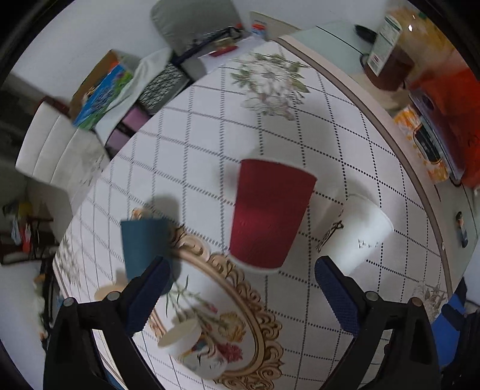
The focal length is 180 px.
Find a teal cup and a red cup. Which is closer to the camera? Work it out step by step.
Teal cup: at (144, 243), depth ≈ 19.8 cm
Red cup: at (270, 216), depth ≈ 16.8 cm
Depths: 16.8 < 19.8
Closer: red cup
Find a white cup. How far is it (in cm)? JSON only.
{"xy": [360, 234], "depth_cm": 15.8}
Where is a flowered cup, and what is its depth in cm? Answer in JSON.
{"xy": [192, 351], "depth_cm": 17.6}
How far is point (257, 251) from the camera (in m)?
0.173
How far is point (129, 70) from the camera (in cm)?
49.5
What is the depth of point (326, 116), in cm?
23.9
